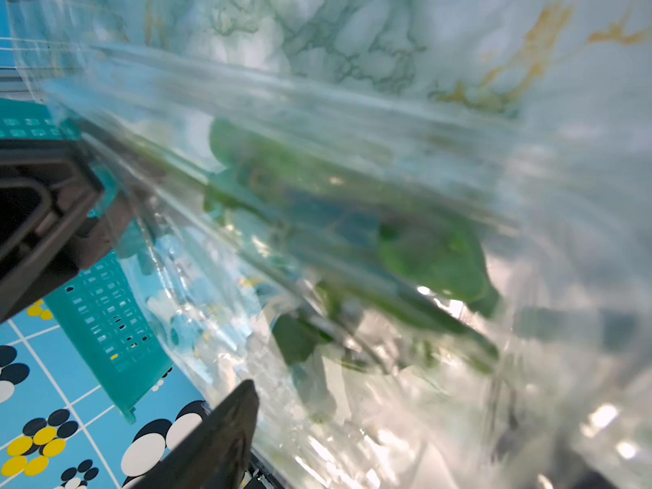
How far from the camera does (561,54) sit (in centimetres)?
6.0

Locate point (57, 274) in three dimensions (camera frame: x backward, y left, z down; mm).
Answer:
(-159, 134, 14)

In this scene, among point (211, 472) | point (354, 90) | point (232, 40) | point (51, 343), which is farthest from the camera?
point (51, 343)

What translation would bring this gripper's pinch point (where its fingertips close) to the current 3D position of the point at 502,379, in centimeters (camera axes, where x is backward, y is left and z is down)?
(-1.0, -5.9, 0.3)

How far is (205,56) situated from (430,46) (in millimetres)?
125

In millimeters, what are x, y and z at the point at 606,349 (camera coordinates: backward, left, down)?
(-77, -90, 32)

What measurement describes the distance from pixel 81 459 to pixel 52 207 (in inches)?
32.34

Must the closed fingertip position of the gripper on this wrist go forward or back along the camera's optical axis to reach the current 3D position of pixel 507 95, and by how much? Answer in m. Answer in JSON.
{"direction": "back", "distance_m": 0.024}

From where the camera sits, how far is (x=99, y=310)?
30.4cm

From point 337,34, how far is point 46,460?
90.4 cm

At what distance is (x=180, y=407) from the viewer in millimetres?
776

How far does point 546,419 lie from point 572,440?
10 millimetres

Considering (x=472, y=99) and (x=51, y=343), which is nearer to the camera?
(x=472, y=99)

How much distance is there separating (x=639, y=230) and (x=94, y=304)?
395 mm

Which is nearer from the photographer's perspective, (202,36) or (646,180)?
(646,180)

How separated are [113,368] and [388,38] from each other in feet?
1.196

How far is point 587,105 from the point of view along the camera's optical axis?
0.060 metres

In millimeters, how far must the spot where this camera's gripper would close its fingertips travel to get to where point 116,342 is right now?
314

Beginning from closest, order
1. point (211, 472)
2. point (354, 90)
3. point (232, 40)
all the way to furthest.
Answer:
1. point (211, 472)
2. point (354, 90)
3. point (232, 40)

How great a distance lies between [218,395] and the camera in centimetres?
34.6

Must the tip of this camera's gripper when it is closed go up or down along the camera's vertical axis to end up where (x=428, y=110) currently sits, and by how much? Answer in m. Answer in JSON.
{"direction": "up", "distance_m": 0.091}

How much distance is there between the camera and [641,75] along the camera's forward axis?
5.2cm

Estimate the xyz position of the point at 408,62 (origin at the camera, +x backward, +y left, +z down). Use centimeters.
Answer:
(-8.6, -2.7, -5.6)

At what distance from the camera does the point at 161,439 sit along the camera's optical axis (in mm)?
755

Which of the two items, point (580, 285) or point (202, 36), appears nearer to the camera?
point (580, 285)

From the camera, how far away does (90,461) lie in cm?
67.4

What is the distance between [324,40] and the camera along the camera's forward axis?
0.103 metres
